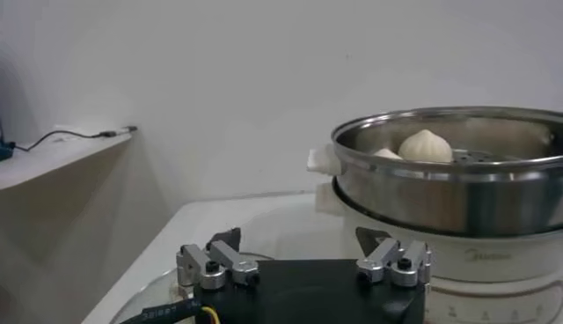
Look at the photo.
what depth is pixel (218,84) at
The camera is 696 millimeters from pixel (218,84).

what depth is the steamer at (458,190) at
The camera is 255 millimeters from the steamer at (458,190).

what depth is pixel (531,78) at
The camera is 629 millimeters from pixel (531,78).

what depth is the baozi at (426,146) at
The camera is 428 millimeters from the baozi at (426,146).

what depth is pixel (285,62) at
The camera is 665 millimeters from pixel (285,62).

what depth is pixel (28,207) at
The camera is 839 millimeters from pixel (28,207).

